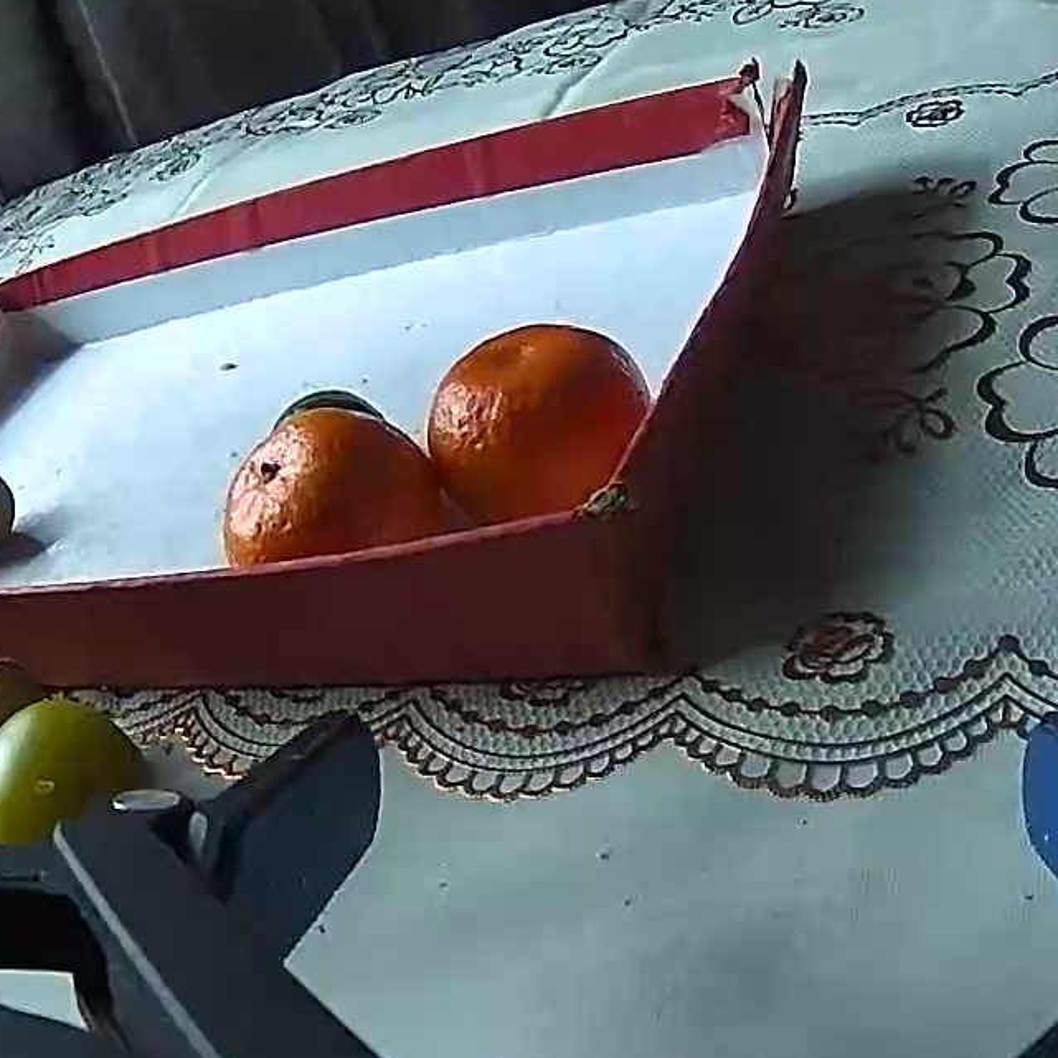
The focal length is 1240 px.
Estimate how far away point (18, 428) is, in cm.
37.7
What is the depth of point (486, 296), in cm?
34.2
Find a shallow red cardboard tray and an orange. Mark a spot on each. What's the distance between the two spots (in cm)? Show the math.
Shallow red cardboard tray: at (535, 599), depth: about 19.6 cm
Orange: at (535, 420), depth: about 22.3 cm
Gap across the image: about 2.9 cm
Depth gap = 22.3 - 19.6 = 2.7 cm
Straight-line distance = sqrt(gap across the image^2 + depth gap^2) = sqrt(2.9^2 + 2.7^2) = 4.0 cm
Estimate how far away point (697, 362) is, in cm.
22.5
